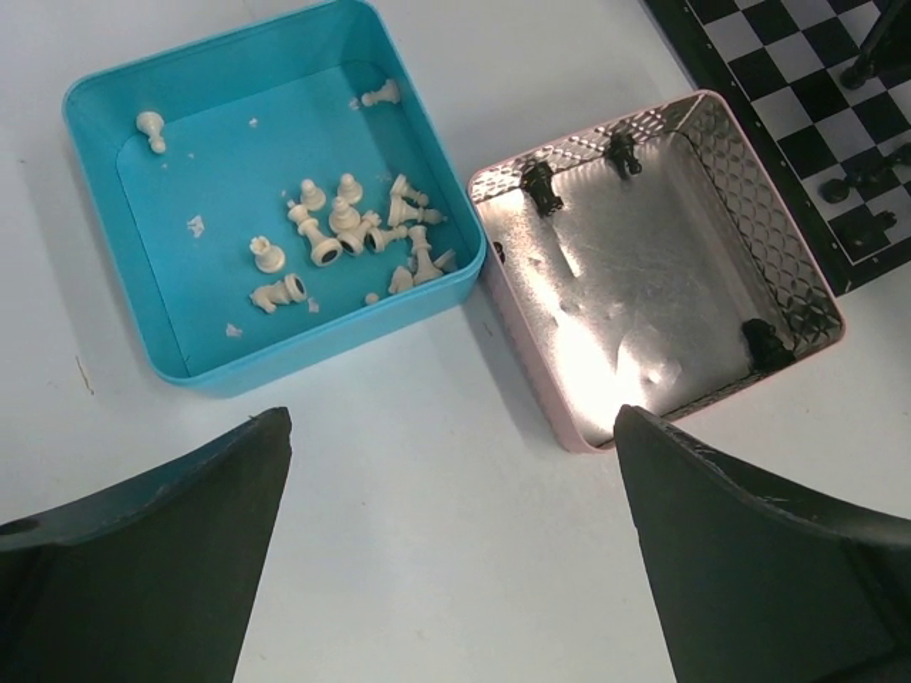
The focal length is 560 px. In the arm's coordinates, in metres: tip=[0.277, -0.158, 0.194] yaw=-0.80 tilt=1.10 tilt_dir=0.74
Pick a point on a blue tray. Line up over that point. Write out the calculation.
Blue tray: pixel (292, 71)
Where the gripper would land: (438, 444)
Offset right in the image ~ -0.097 m
Offset up in the image ~ 0.238 m
Image right, in the arm's axes = (cos(yaw), sin(yaw)) = (cos(-0.80), sin(-0.80)) = (0.697, -0.717)
Image up, in the arm's axes = (-sin(yaw), cos(yaw)) = (0.717, 0.697)
Move = offset right * image right + offset up * image up = -0.097 * (0.697, -0.717) + 0.238 * (0.717, 0.697) = (0.103, 0.235) m
Goal = tip + move = (0.277, -0.158) + (0.103, 0.235) = (0.380, 0.077) m
Length of the move = sqrt(0.103**2 + 0.235**2) = 0.257 m
Lined up already (within 0.02 m)? 0.257 >= 0.02, so no
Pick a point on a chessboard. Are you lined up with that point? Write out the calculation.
Chessboard: pixel (773, 56)
Where the gripper would land: (438, 444)
Offset right in the image ~ 0.228 m
Offset up in the image ~ 0.261 m
Image right, in the arm's axes = (cos(yaw), sin(yaw)) = (cos(-0.80), sin(-0.80)) = (0.697, -0.717)
Image up, in the arm's axes = (-sin(yaw), cos(yaw)) = (0.717, 0.697)
Move = offset right * image right + offset up * image up = 0.228 * (0.697, -0.717) + 0.261 * (0.717, 0.697) = (0.346, 0.018) m
Goal = tip + move = (0.277, -0.158) + (0.346, 0.018) = (0.623, -0.140) m
Length of the move = sqrt(0.346**2 + 0.018**2) = 0.346 m
Lined up (within 0.02 m)? 0.346 >= 0.02, so no
